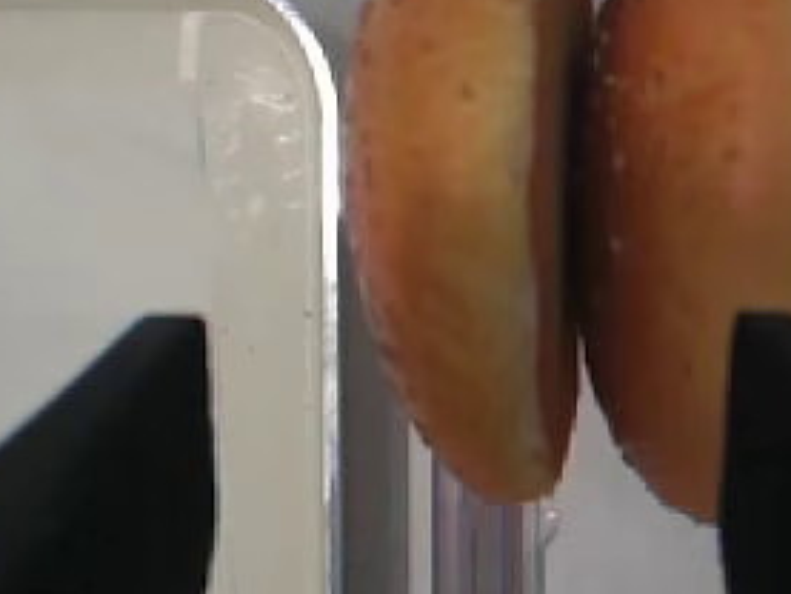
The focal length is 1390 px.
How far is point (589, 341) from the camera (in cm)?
19.7
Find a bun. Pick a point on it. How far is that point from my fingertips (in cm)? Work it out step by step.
Where the fingertips would meet: pixel (465, 404), depth ≈ 12.2 cm
Bun: pixel (466, 69), depth ≈ 16.7 cm
Forward = object depth - fingertip depth = 16.7 - 12.2 = 4.5 cm
Right of the fingertips ≈ 0.0 cm
Down from the fingertips ≈ -3.1 cm
Straight-line distance = √(forward² + right² + down²) = √(4.5² + 0.0² + (-3.1)²) = 5.5 cm
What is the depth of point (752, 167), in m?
0.173
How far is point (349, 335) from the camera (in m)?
0.275
